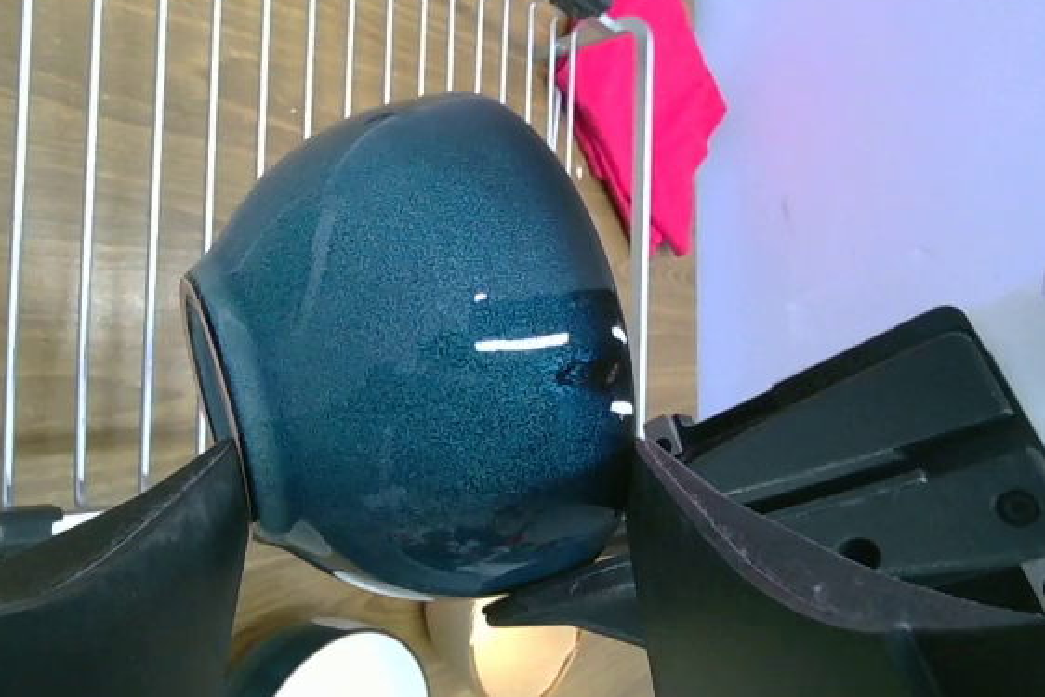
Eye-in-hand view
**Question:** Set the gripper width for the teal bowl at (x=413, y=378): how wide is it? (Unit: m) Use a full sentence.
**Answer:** A grasp on the teal bowl at (x=413, y=378) requires a jaw opening of about 0.083 metres.

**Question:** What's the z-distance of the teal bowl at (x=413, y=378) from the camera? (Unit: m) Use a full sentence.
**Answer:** By my estimate, the teal bowl at (x=413, y=378) is 0.127 metres from the camera.

